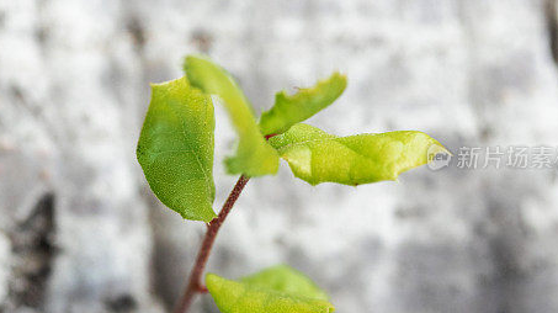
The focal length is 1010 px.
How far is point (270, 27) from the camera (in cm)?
20.8
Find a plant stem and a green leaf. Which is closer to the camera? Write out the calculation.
Plant stem: pixel (198, 274), depth ≈ 15.9 cm
Green leaf: pixel (352, 154), depth ≈ 13.3 cm
Depths: 13.3 < 15.9
Closer: green leaf
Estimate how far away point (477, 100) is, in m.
0.21
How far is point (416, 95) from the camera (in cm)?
21.0
